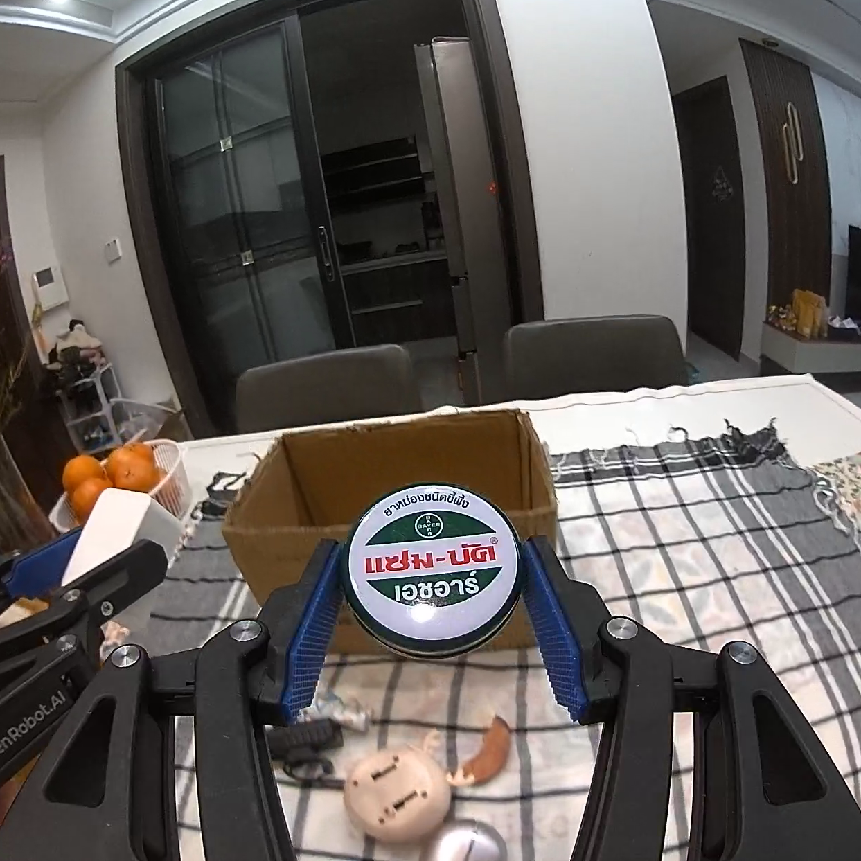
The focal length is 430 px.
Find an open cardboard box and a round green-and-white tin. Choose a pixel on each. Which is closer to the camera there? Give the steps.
Open cardboard box: pixel (315, 486), depth ≈ 41.5 cm
Round green-and-white tin: pixel (431, 577), depth ≈ 10.3 cm
Compare the depths: 10.3 < 41.5
Closer: round green-and-white tin
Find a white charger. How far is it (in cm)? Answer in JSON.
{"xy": [117, 529], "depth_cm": 13.2}
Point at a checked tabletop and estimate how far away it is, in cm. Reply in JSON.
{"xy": [702, 584], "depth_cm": 32.8}
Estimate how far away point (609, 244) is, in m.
1.306
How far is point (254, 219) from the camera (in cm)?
140.6
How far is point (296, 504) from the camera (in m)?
0.405
